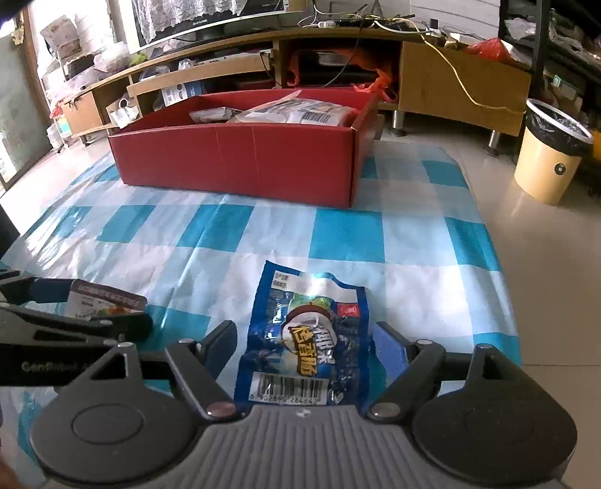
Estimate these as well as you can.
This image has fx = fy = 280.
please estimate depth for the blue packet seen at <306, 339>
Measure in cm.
13.1
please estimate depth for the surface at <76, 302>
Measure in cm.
15.4
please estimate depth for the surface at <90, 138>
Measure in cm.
135.7
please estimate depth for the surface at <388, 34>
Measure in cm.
60.7
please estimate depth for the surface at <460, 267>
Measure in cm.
18.1
